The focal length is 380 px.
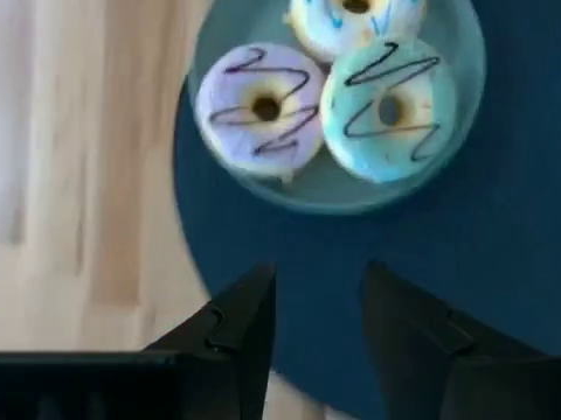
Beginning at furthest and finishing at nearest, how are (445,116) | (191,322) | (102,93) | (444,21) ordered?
(102,93) → (444,21) → (445,116) → (191,322)

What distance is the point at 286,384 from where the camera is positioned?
0.798ft

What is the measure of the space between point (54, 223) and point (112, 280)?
2.51 inches

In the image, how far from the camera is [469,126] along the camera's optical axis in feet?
0.722

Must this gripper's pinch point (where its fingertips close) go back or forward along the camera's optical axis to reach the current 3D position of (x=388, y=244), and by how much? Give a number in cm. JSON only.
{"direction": "forward", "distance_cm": 13.1}

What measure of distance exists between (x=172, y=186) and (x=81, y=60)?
0.125 metres

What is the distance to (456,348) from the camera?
2.34 inches

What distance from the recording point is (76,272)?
27.5cm

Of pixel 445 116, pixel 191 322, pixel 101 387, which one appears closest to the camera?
pixel 101 387

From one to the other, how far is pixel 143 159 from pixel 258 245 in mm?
106

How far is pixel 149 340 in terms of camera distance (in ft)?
0.859

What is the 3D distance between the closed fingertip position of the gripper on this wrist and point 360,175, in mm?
118

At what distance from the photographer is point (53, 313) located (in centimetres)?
27.5

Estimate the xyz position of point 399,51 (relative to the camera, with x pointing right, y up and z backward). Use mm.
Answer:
(65, 87, -207)

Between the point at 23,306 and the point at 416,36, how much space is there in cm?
32.5

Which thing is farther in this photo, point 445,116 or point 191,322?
point 445,116

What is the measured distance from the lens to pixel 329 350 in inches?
9.44

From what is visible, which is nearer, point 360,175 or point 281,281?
point 360,175

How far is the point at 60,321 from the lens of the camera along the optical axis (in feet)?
0.897

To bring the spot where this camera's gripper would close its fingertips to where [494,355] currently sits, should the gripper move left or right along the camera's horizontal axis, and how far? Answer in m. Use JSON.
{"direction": "right", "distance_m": 0.020}

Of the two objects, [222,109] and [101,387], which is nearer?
[101,387]

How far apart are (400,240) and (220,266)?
0.392 ft

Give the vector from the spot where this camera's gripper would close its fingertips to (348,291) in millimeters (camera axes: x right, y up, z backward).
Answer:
(31, -32, -132)

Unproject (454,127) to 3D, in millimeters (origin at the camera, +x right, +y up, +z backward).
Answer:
(100, 47, -214)

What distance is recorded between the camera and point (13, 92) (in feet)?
0.976

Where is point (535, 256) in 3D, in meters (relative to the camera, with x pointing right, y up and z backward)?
(0.156, -0.028, -0.225)

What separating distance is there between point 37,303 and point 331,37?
10.76 inches
